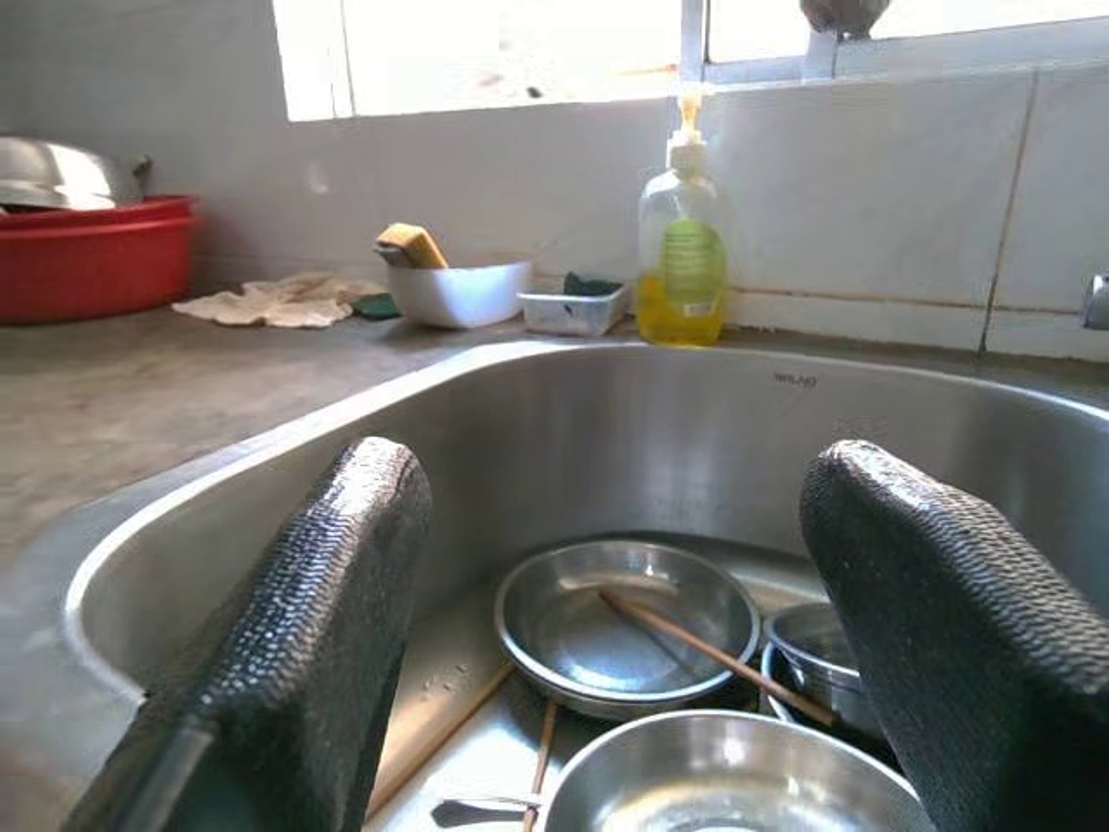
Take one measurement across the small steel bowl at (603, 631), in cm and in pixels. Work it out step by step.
Actual size: about 17.7 cm
Opposite edges: (509, 654), (746, 597)
Apparent size = sqrt((746 - 509)^2 + (654 - 597)^2) = 244 px
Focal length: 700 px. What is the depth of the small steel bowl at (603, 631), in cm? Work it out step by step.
Distance = focal length * actual size / apparent size = 700 * 17.7 / 244 = 50.8 cm
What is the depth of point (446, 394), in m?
0.482
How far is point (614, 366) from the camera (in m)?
0.557
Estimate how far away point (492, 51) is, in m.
0.827
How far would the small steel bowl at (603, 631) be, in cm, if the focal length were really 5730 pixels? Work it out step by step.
Distance = focal length * actual size / apparent size = 5730 * 17.7 / 244 = 415.7 cm
